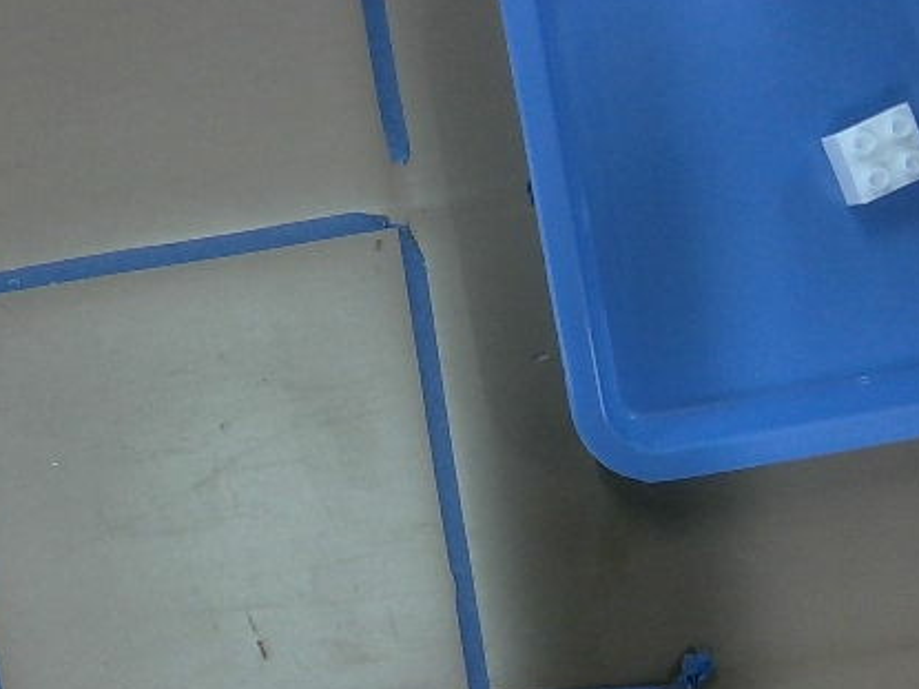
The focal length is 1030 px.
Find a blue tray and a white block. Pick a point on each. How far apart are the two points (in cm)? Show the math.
Blue tray: pixel (714, 9), depth ≈ 44.6 cm
White block: pixel (880, 158), depth ≈ 43.3 cm
Gap in the image plane ≈ 9.4 cm
Depth gap = 44.6 - 43.3 = 1.3 cm
Distance = √(gap in the image plane² + depth gap²) = √(9.4² + 1.3²) = 9.5 cm
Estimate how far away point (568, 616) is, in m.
0.49
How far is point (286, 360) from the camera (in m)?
0.48
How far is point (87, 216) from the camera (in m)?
0.48
